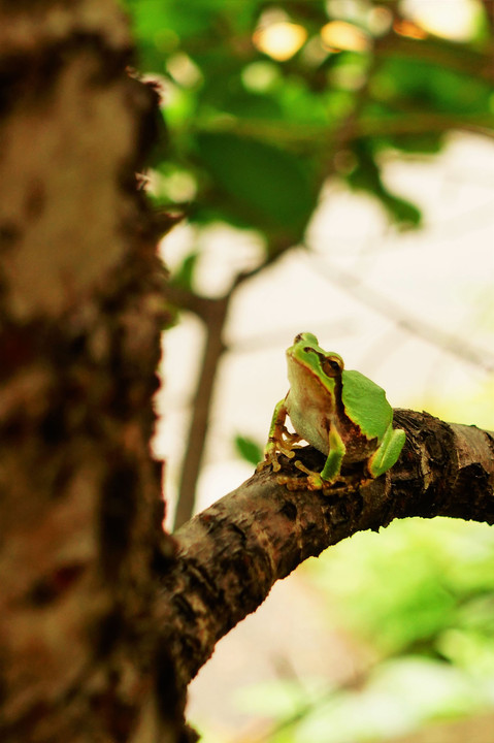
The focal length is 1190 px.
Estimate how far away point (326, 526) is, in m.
0.223
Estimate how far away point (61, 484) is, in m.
0.159
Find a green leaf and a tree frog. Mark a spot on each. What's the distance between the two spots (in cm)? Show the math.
Green leaf: pixel (259, 181), depth ≈ 39.6 cm
Tree frog: pixel (332, 417), depth ≈ 27.9 cm
Difference in the image plane ≈ 7.6 cm
Depth difference = 39.6 − 27.9 = 11.7 cm
Total distance = √(difference in the image plane² + depth difference²) = √(7.6² + 11.7²) = 14.0 cm
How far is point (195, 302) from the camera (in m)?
0.424
